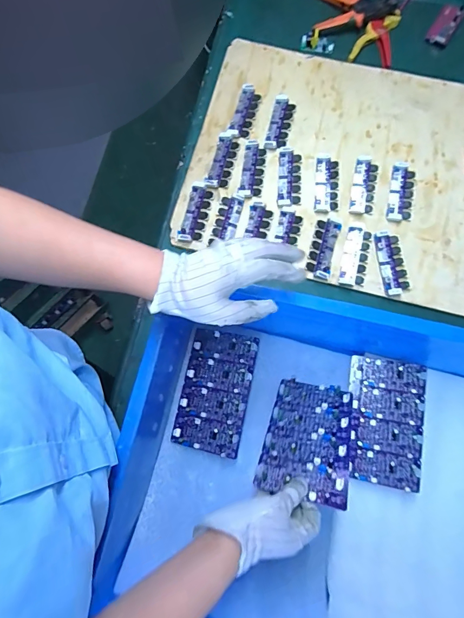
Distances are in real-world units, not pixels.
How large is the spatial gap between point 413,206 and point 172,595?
0.728 m

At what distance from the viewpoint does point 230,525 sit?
40.2cm

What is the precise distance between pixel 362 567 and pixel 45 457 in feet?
1.694

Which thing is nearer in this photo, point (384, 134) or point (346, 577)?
point (346, 577)

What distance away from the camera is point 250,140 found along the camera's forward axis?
2.514ft

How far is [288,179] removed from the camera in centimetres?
74.4

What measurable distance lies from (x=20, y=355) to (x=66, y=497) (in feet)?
0.369

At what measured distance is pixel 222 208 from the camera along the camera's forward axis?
727mm

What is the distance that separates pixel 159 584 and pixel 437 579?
43.3cm

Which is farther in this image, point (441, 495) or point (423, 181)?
point (423, 181)

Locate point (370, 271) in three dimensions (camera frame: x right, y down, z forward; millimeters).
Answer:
(258, -70, 696)

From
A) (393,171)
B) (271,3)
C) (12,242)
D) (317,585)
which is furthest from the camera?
(271,3)

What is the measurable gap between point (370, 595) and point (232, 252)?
1.734 ft

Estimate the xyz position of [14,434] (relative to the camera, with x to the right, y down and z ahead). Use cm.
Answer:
(-14.2, 8.1, 24.7)

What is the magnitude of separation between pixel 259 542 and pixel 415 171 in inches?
28.20

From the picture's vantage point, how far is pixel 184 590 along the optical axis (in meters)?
0.362

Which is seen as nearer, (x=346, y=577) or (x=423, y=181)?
(x=346, y=577)

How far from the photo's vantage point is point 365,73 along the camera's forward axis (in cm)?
81.6

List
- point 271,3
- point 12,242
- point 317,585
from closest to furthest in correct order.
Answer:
point 12,242
point 317,585
point 271,3

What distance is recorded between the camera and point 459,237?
0.716 meters

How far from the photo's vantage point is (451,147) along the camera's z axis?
0.761m

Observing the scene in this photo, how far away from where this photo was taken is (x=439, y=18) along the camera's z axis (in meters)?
0.847

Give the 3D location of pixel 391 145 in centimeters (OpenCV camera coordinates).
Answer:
(33.0, -34.0, 76.4)
